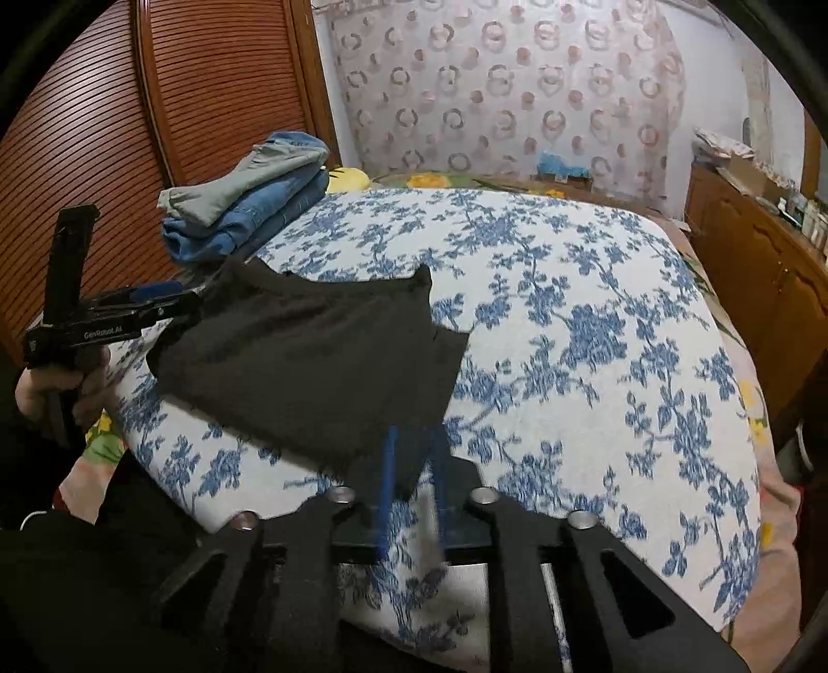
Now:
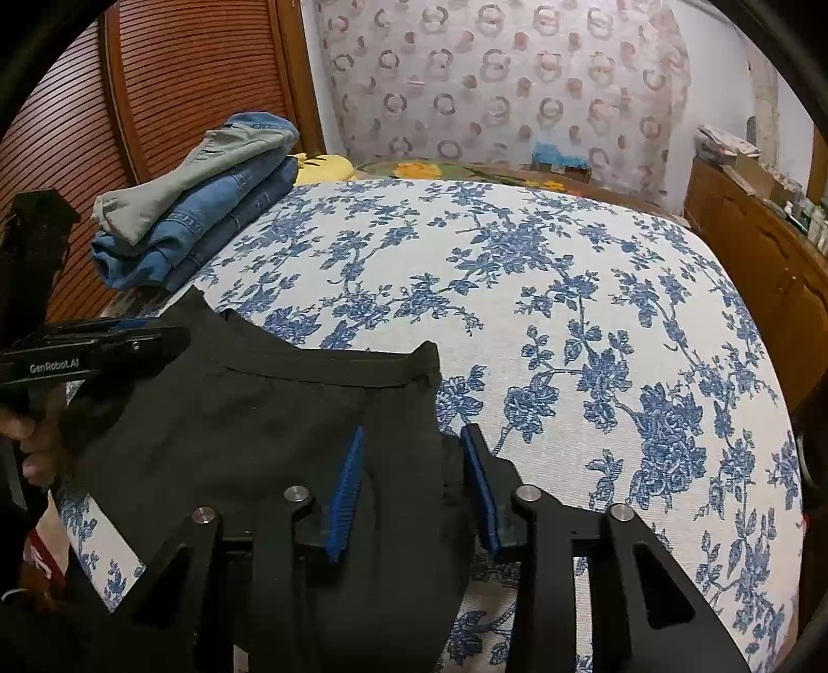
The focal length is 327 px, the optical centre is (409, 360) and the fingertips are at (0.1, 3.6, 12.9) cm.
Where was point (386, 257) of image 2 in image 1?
[402, 239]
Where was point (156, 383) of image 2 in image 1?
[223, 314]
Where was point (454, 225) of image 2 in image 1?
[451, 219]
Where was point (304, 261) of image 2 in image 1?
[342, 243]
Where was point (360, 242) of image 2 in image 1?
[383, 231]
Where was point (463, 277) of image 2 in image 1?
[454, 249]
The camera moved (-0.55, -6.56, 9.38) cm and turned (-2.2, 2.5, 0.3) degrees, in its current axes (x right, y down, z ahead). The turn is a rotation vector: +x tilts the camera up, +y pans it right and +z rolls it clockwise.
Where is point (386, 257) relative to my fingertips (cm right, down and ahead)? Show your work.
Same point in image 1: (402, 239)
Lens distortion: too large to triangulate
Depth: about 24.0 cm
Right of the camera: about -1.7 cm
Down from the camera: about -7.9 cm
Offset = (right, down, depth) - fingertips = (-1.7, -7.9, 24.0) - (0.1, 3.6, 12.9) = (-1.8, -11.5, 11.1) cm
Between the fingers? no
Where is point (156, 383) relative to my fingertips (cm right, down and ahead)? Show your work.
Same point in image 1: (223, 314)
Lens distortion: too large to triangulate
Depth: about 16.4 cm
Right of the camera: about -16.4 cm
Down from the camera: about 1.5 cm
Offset = (right, down, depth) - fingertips = (-16.4, 1.5, 16.4) - (0.1, 3.6, 12.9) = (-16.5, -2.1, 3.5) cm
Between the fingers? no
